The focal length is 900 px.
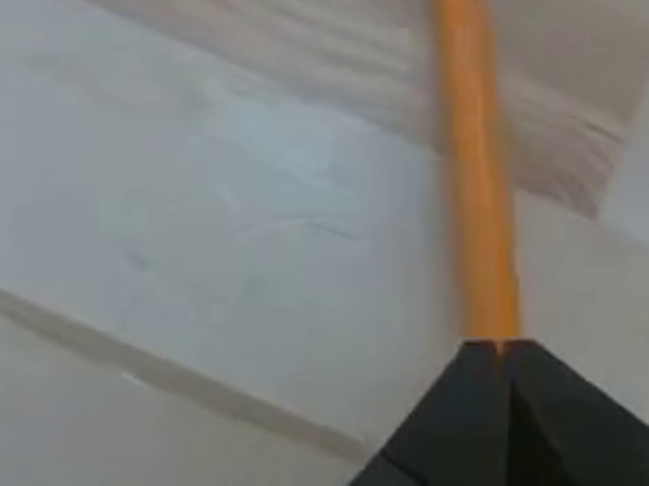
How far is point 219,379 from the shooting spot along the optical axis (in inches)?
5.03

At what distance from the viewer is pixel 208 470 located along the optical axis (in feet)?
0.412

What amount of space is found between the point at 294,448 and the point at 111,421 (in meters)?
0.025

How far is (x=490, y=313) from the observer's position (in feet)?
0.421

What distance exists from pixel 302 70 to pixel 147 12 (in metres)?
0.025

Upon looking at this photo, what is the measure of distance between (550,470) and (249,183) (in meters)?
0.070

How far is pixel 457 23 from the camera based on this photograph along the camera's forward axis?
137mm

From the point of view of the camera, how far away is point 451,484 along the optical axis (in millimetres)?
69

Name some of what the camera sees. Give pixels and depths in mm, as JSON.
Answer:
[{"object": "orange pencil", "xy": [465, 81], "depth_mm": 135}]

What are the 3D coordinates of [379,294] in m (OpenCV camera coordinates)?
(0.008, 0.007, 0.131)

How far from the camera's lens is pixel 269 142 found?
134mm

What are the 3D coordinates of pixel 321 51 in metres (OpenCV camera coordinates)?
(0.000, -0.029, 0.137)

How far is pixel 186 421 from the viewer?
0.127 metres

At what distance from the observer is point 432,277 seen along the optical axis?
0.131 meters
